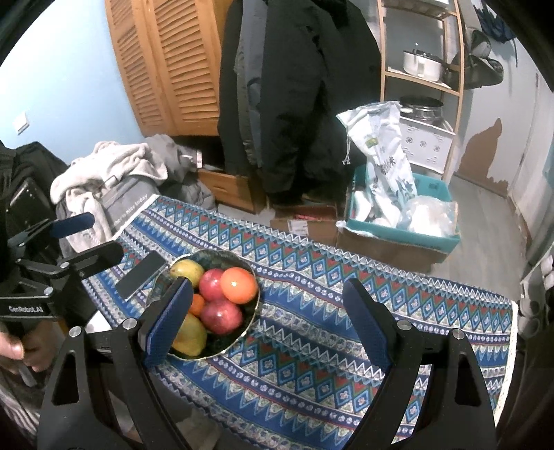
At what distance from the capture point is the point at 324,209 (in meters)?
0.857

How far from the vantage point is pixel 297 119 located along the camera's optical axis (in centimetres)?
52.6

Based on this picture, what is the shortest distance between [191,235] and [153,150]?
1.696 feet

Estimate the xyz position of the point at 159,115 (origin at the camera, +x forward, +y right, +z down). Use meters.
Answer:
(0.898, -0.558, -0.558)

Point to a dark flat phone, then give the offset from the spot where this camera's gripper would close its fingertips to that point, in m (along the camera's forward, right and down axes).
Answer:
[140, 278], offset (0.332, -0.324, 0.103)

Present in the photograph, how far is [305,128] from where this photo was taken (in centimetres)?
57.5

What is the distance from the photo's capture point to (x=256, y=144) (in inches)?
25.06

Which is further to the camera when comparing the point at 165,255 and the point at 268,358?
the point at 165,255

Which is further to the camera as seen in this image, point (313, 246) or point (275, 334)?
point (313, 246)

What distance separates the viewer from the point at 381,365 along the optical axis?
0.198ft

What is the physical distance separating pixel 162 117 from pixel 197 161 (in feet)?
1.011

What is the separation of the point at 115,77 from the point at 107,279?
1121 millimetres

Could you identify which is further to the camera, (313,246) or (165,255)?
(165,255)

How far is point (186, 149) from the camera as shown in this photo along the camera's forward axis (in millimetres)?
1034

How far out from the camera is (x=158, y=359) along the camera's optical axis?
0.066 meters

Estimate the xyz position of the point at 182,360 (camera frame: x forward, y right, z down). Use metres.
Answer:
(0.316, -0.160, 0.255)

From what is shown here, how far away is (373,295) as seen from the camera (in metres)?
0.365

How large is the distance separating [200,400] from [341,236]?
0.536m
